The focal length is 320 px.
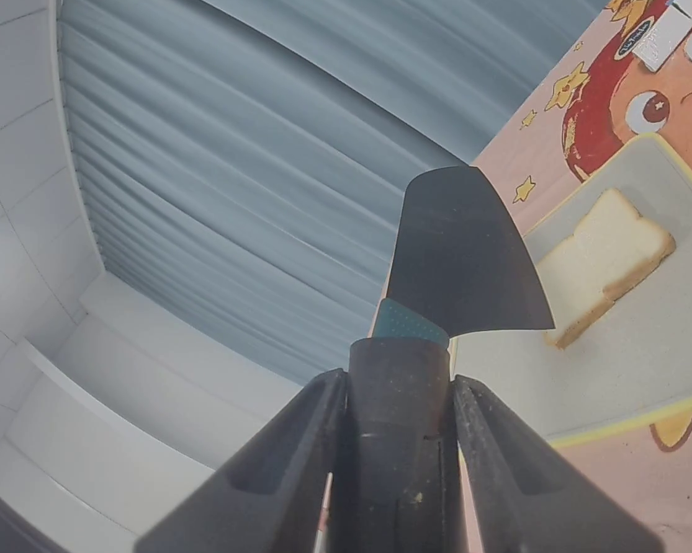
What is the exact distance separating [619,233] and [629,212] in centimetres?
1.7

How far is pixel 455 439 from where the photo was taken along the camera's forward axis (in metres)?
0.08

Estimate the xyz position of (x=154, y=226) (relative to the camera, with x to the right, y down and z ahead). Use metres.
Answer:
(-1.359, -0.302, 2.132)

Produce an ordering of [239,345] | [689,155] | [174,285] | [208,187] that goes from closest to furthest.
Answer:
1. [689,155]
2. [208,187]
3. [174,285]
4. [239,345]

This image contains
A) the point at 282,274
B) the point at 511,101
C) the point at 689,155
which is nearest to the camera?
the point at 689,155

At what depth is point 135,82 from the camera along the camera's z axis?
127.2 centimetres

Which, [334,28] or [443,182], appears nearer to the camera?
[443,182]

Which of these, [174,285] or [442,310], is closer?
[442,310]

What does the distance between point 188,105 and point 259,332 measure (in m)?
1.90

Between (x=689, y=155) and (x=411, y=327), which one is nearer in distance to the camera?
(x=411, y=327)

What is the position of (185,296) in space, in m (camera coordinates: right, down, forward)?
(-1.406, 0.209, 2.768)

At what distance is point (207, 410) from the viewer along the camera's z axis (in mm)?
3033

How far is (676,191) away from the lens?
0.419ft

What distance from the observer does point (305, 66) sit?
0.96 metres

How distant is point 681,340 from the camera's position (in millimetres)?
105

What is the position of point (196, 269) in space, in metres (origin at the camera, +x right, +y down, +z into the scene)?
(-1.101, -0.025, 2.330)

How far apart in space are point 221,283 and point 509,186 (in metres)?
2.27

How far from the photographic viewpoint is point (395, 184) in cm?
121.4

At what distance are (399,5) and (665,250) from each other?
1.00 meters

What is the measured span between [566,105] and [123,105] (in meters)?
1.97

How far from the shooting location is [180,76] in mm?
1162

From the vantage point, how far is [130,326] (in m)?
3.07

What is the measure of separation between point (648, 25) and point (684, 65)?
4.47 inches
